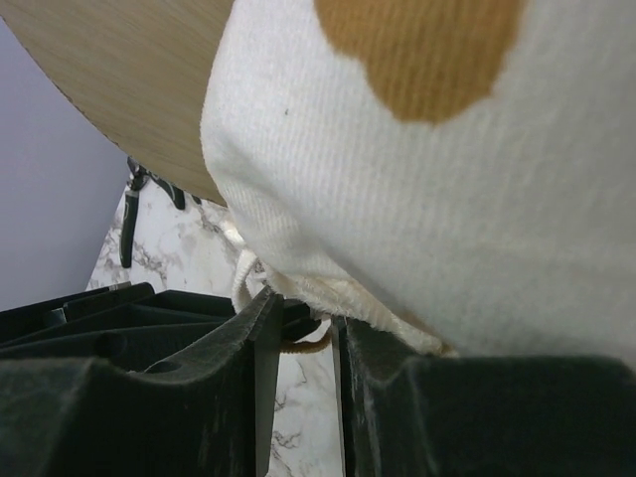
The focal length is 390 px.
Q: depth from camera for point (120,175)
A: That's 556 millimeters.
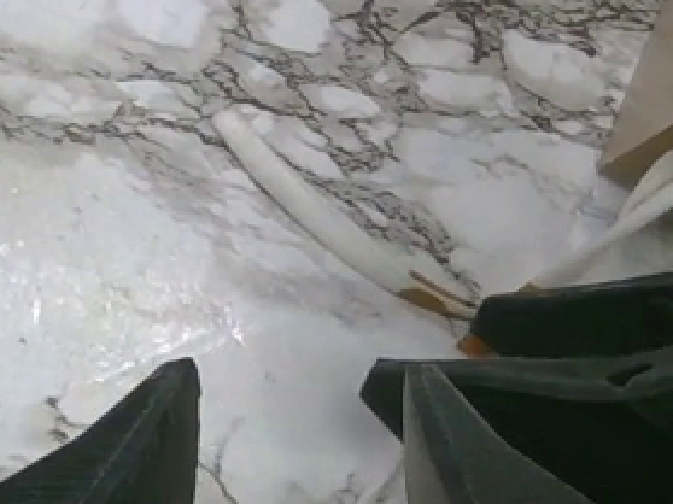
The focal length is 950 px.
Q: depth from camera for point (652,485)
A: That's 185 millimeters.
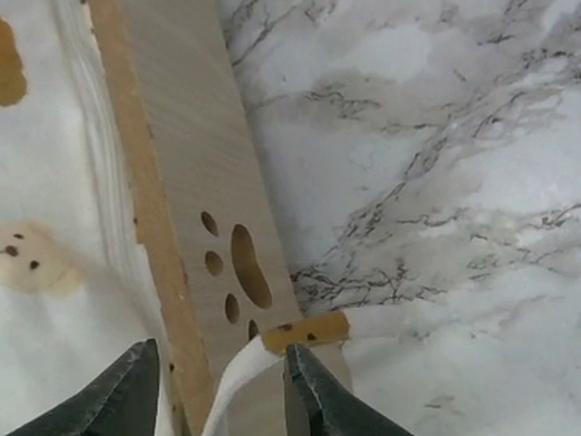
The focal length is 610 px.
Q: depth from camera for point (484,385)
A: That's 297 millimeters.
